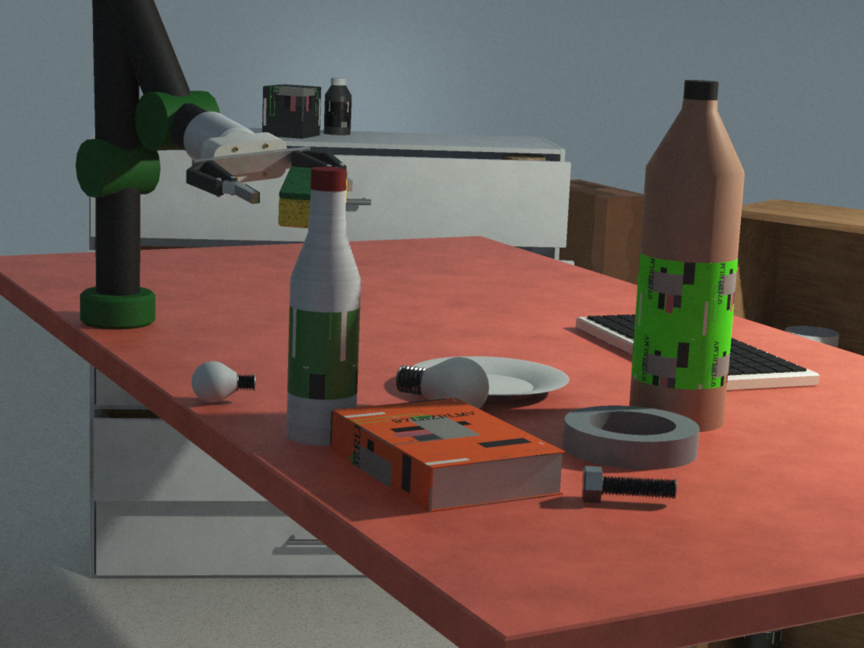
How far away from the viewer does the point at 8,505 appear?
11.386 feet

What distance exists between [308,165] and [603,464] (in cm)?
47.3

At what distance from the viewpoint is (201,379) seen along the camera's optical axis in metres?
1.472

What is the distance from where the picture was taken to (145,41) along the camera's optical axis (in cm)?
172.2

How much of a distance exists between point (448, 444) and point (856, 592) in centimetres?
32.9

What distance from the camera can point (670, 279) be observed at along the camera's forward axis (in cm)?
143.6

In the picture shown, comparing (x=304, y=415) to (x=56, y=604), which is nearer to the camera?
(x=304, y=415)

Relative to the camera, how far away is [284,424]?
1.430 m

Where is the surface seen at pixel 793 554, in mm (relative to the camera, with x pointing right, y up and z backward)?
(257, -164, -1153)

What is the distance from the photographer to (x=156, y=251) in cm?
227.4

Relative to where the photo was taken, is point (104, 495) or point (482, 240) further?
point (104, 495)

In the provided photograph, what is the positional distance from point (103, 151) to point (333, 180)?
481 millimetres

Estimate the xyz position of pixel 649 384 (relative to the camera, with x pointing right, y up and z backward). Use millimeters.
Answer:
(196, -54, -1465)

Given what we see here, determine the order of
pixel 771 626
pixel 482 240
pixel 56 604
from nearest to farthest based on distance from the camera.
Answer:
pixel 771 626 < pixel 482 240 < pixel 56 604

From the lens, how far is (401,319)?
1893mm

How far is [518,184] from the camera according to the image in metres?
2.895

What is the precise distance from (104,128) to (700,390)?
2.345 feet
